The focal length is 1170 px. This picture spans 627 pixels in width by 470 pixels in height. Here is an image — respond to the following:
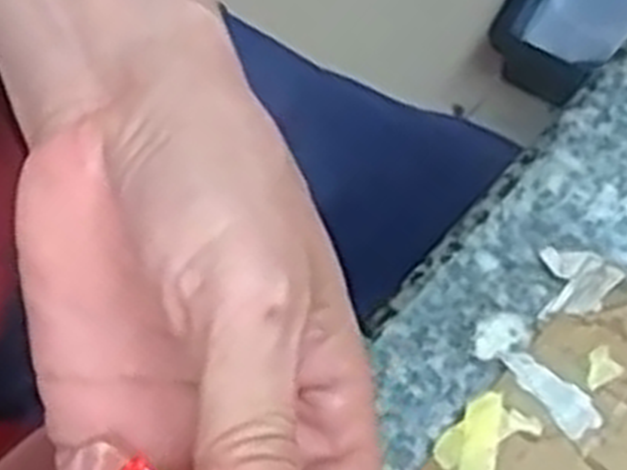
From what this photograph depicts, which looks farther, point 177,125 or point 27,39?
point 27,39

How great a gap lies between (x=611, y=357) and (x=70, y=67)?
0.456ft

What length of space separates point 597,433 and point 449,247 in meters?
0.06

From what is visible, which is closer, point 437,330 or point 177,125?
point 177,125

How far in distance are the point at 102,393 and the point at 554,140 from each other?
0.13m

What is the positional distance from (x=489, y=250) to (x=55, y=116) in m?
0.11

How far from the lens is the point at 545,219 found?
0.29m

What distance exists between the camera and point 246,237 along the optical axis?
0.730 feet

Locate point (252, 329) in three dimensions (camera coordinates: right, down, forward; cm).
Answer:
(-1.1, 1.7, 21.5)

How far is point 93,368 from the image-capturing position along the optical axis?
24.4 centimetres

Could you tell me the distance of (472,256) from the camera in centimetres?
28.7

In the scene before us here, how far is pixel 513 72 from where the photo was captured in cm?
100.1

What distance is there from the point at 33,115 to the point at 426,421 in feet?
0.38

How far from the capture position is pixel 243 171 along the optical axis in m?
0.23

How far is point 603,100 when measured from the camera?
0.987ft

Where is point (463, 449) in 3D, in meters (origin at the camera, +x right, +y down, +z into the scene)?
(0.034, 0.049, 0.266)

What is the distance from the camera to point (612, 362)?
27.2 cm

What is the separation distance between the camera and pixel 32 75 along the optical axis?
0.27 meters

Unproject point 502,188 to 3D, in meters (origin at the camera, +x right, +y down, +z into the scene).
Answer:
(0.047, -0.012, 0.293)

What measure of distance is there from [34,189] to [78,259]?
1.7 centimetres

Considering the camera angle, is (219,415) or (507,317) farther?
(507,317)
